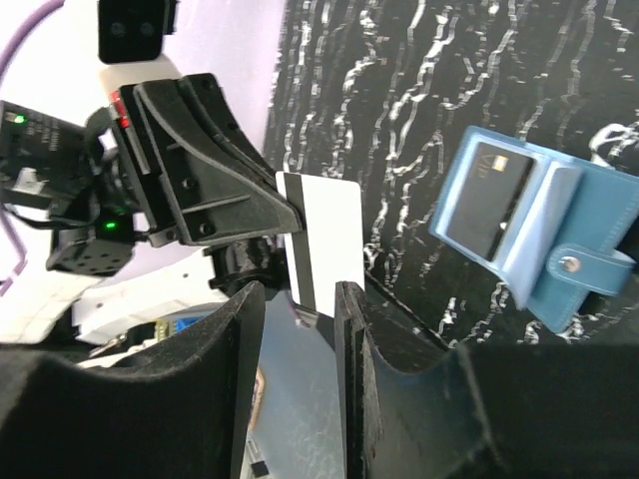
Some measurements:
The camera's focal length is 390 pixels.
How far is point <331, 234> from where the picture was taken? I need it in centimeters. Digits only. 20.0
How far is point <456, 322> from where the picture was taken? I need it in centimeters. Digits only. 35.6
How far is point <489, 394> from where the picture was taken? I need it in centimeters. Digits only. 3.3
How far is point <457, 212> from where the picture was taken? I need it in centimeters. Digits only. 33.8
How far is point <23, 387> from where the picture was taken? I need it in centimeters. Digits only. 3.2
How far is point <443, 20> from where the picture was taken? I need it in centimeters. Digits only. 36.2
